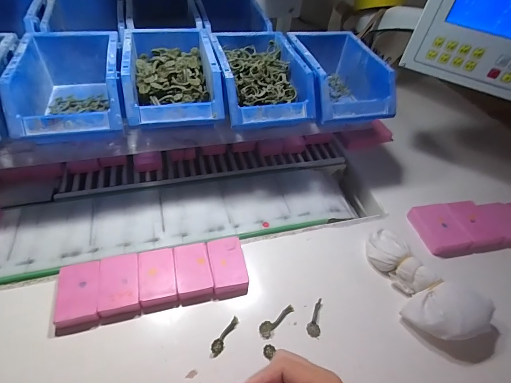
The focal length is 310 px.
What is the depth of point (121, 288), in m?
0.374
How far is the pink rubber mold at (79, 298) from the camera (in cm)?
36.8
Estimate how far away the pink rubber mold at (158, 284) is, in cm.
39.2
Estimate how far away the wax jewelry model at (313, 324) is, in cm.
38.4
